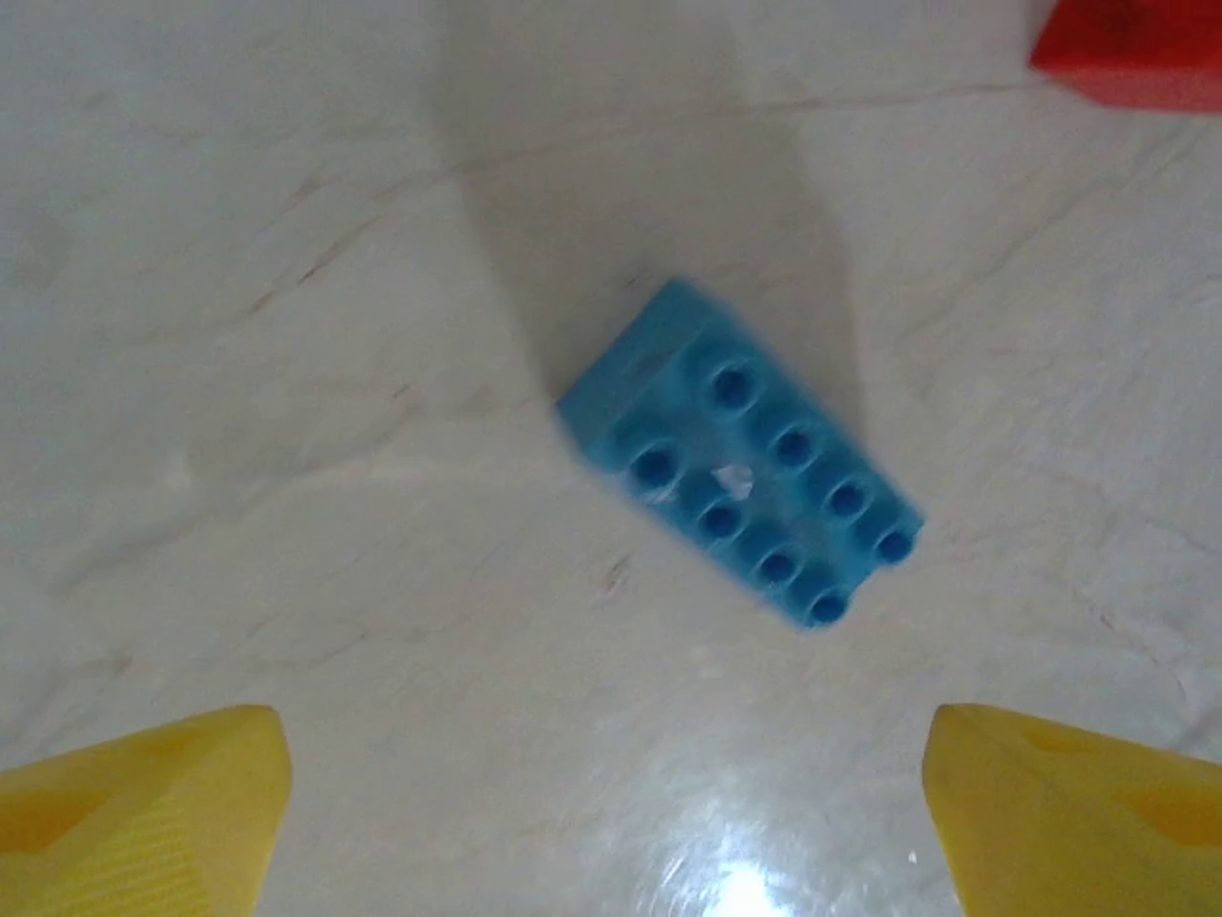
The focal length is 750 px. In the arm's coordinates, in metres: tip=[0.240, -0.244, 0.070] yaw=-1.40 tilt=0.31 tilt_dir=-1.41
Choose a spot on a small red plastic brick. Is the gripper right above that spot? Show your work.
Small red plastic brick: pixel (1137, 42)
Where the gripper would land: (516, 532)
Error right in the image: about 0.096 m
Error up in the image: about 0.079 m
Image right, in the arm's axes = (cos(yaw), sin(yaw)) = (cos(-1.40), sin(-1.40)) = (0.170, -0.985)
Image up, in the arm's axes = (-sin(yaw), cos(yaw)) = (0.985, 0.170)
Move = error right * image right + error up * image up = 0.096 * (0.170, -0.985) + 0.079 * (0.985, 0.170) = (0.094, -0.081) m
Goal = tip + move = (0.240, -0.244) + (0.094, -0.081) = (0.334, -0.325) m
Distance to move = sqrt(0.094^2 + (-0.081)^2) = 0.124 m
Lined up (within 0.02 m)? 0.124 >= 0.02, so no
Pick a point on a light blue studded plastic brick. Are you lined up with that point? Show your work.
Light blue studded plastic brick: pixel (743, 465)
Where the gripper would land: (516, 532)
Error right in the image: about 0.033 m
Error up in the image: about 0.020 m
Image right, in the arm's axes = (cos(yaw), sin(yaw)) = (cos(-1.40), sin(-1.40)) = (0.170, -0.985)
Image up, in the arm's axes = (-sin(yaw), cos(yaw)) = (0.985, 0.170)
Move = error right * image right + error up * image up = 0.033 * (0.170, -0.985) + 0.020 * (0.985, 0.170) = (0.025, -0.029) m
Goal = tip + move = (0.240, -0.244) + (0.025, -0.029) = (0.265, -0.273) m
Distance to move = sqrt(0.025^2 + (-0.029)^2) = 0.038 m
Lined up (within 0.02 m)? 0.038 >= 0.02, so no
